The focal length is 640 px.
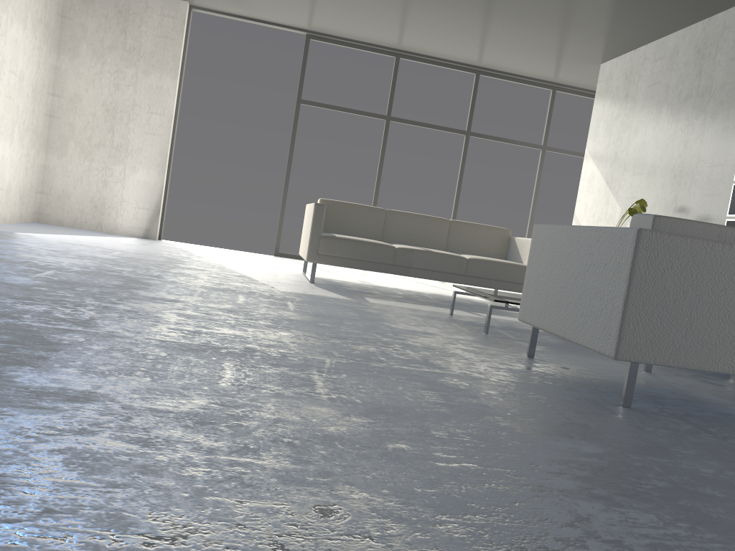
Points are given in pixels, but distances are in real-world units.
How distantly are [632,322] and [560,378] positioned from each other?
472mm

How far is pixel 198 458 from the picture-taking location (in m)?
1.14

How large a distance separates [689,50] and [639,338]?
4054 millimetres

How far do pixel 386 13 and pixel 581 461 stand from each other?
17.8 feet

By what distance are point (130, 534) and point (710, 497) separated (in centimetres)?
117

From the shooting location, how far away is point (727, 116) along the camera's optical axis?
15.1ft

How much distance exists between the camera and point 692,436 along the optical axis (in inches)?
73.5

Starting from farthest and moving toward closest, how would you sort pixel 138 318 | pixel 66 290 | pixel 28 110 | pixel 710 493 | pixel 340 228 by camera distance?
1. pixel 28 110
2. pixel 340 228
3. pixel 66 290
4. pixel 138 318
5. pixel 710 493

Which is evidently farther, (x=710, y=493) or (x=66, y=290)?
(x=66, y=290)

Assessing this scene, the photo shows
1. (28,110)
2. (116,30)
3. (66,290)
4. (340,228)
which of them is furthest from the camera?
(116,30)

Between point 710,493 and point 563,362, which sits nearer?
point 710,493

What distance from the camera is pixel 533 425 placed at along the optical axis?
1.72 meters

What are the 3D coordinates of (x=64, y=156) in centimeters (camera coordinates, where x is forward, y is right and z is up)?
(653, -311, 122)

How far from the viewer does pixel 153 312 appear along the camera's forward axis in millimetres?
2509

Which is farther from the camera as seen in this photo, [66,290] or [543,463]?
[66,290]

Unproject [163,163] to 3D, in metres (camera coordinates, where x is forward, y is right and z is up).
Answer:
(6.71, -2.15, 1.18)

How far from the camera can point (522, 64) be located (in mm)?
6974

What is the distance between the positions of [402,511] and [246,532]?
0.27 m

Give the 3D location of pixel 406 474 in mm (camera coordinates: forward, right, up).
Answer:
(1218, 75, -381)

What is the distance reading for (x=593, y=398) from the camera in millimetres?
2184

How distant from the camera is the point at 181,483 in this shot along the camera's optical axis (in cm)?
103

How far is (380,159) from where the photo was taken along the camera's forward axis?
286 inches

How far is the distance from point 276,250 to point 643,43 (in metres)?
4.20
